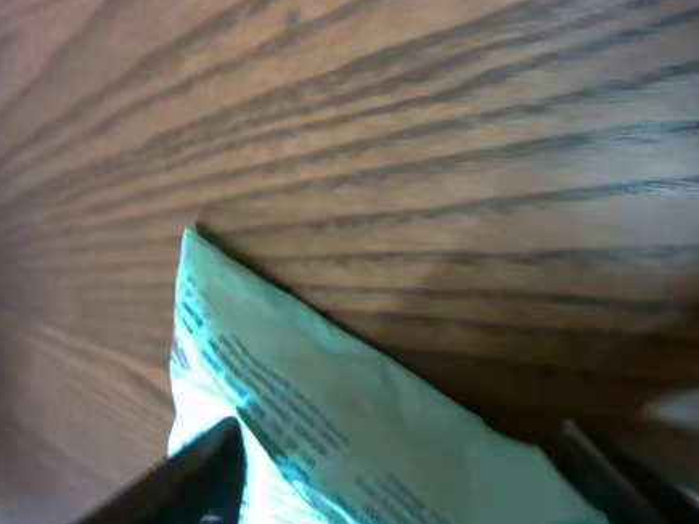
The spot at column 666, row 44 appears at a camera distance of 7 cm.
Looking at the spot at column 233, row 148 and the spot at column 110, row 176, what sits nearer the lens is the spot at column 233, row 148.
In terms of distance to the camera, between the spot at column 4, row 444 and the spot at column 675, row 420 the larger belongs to the spot at column 4, row 444.
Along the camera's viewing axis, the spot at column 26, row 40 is 19 cm out.
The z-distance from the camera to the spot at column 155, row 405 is 20 cm.
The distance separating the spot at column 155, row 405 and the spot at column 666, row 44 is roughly 20 cm.
